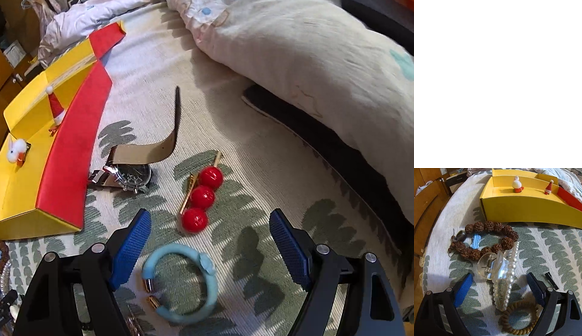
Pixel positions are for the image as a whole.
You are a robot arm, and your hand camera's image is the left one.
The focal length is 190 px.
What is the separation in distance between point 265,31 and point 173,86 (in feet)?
0.466

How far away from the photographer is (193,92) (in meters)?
0.217

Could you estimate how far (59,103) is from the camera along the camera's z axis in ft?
0.731

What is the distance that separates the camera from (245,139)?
0.178m

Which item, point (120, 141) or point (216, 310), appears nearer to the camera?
point (216, 310)

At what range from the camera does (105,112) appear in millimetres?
226

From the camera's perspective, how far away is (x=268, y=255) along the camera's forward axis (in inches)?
4.81

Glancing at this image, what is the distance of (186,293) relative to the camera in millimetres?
116

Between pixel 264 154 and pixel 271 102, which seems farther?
pixel 271 102

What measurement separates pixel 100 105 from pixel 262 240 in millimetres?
256

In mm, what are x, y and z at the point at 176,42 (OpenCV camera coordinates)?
(-58, -233, 285)

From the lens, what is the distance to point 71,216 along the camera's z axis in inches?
5.02

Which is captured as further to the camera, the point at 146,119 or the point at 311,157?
the point at 146,119

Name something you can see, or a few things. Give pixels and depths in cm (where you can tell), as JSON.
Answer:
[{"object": "wristwatch", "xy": [130, 174], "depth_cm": 14.9}, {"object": "gold clip", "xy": [137, 331]}, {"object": "rumpled quilt", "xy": [332, 59], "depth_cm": 8.5}, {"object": "light blue bangle", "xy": [182, 283]}, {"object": "box", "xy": [68, 162], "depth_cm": 14.1}]

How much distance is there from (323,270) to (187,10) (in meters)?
0.408

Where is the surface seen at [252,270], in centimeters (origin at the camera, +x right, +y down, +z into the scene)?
(3.3, 7.5, 11.8)

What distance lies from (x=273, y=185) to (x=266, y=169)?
1.5 centimetres

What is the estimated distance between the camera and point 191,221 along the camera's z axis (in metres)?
0.127
